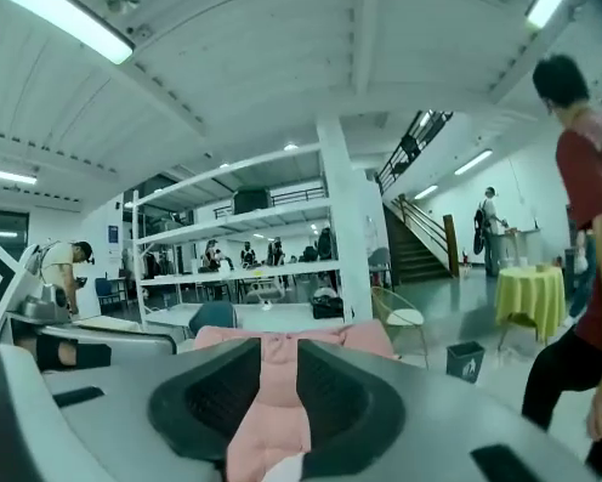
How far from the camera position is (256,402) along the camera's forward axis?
1.444 feet

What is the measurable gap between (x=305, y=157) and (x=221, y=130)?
4.799 feet

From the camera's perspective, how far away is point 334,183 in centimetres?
123.5

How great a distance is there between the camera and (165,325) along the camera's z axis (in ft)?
4.573

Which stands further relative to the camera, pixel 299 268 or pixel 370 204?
pixel 370 204

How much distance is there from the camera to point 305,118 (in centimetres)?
199.8

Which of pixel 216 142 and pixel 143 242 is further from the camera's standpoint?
pixel 216 142

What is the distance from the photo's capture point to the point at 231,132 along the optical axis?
206.5cm

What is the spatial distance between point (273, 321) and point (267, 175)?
125.5 centimetres

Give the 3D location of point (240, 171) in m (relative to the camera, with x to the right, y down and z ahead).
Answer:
(-0.493, -0.586, 1.445)

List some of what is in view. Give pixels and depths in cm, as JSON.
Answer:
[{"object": "seat", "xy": [278, 342], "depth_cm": 53.7}]

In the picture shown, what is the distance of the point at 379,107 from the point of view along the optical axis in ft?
5.737

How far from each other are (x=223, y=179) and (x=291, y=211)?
0.751 meters

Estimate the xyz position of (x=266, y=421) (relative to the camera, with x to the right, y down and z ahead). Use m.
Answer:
(-0.091, 0.541, 0.399)

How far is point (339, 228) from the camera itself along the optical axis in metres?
1.514

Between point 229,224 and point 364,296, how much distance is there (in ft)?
4.133

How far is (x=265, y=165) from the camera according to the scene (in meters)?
1.423

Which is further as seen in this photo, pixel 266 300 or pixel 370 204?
pixel 370 204
